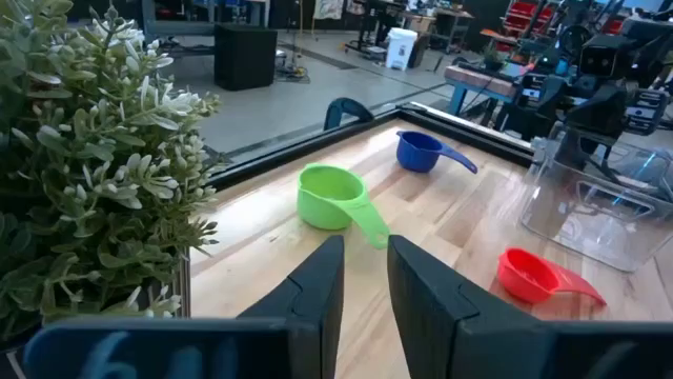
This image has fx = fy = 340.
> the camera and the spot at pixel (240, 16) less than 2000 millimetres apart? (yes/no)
No.
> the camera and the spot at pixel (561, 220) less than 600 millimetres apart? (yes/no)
Yes.
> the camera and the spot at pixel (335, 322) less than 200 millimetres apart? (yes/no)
Yes.
